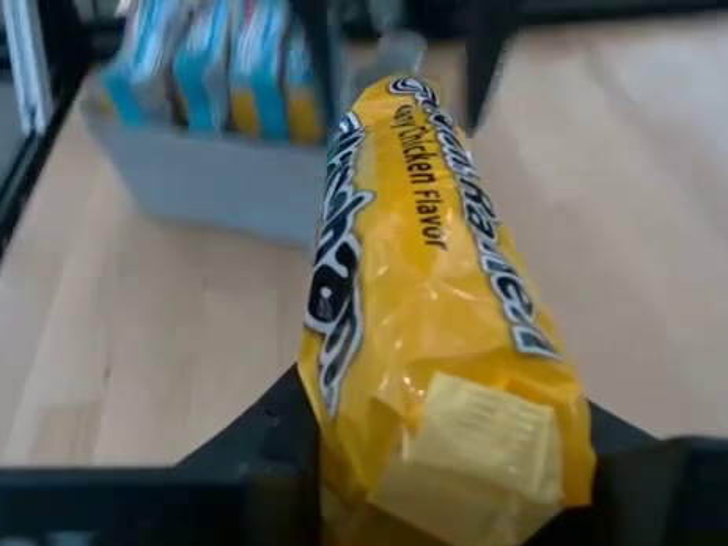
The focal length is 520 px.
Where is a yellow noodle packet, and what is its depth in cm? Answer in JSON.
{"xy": [442, 346], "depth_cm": 6.4}
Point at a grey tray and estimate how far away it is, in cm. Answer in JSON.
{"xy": [206, 181], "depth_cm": 31.3}
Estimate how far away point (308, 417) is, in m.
0.073
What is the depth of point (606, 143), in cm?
39.1
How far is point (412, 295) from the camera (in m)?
0.071
